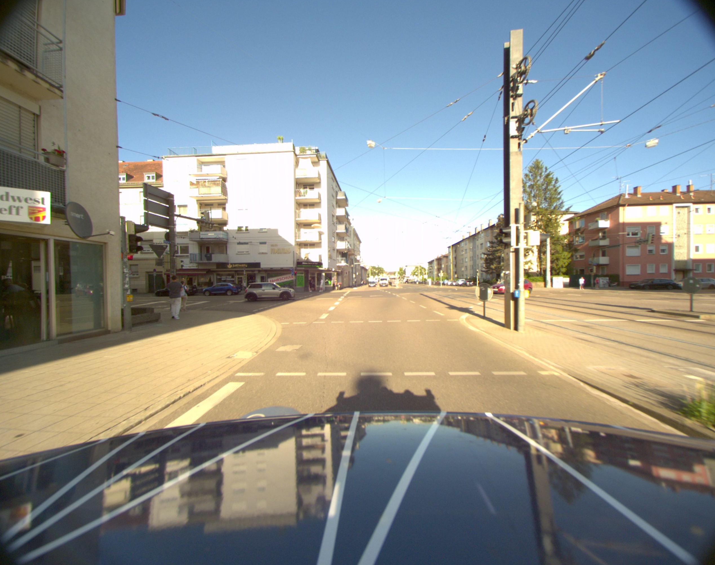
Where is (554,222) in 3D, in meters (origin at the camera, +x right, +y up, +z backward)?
(28.01, 8.50, -36.71)

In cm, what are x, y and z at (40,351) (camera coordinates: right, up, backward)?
(-723, -158, -581)

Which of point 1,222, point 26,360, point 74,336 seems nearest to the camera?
point 1,222

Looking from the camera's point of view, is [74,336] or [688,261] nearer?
[74,336]

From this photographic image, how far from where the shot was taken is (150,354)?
597 centimetres

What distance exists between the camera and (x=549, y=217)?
37403 mm

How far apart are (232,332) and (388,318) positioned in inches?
232

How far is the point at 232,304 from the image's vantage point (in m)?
18.1

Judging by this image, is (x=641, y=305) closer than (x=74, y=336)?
No

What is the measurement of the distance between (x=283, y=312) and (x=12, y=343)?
8.61 metres

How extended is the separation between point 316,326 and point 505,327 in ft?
19.7

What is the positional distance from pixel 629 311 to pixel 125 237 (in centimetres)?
1982

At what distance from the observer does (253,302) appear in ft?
63.7

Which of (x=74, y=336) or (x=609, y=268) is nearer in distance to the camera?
(x=74, y=336)

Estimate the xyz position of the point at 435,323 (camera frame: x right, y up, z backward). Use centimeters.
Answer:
(282, -149, -926)

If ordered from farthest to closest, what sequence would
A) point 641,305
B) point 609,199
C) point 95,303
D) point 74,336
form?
1. point 609,199
2. point 641,305
3. point 95,303
4. point 74,336

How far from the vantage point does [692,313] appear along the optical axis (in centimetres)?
1105

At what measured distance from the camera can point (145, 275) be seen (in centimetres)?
3403

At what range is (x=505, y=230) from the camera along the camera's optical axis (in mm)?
7343

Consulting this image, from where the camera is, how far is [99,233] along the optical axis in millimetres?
7113

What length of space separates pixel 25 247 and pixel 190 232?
30.7 metres

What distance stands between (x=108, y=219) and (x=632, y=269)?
56.1 meters

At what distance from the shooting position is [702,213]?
36.8 m
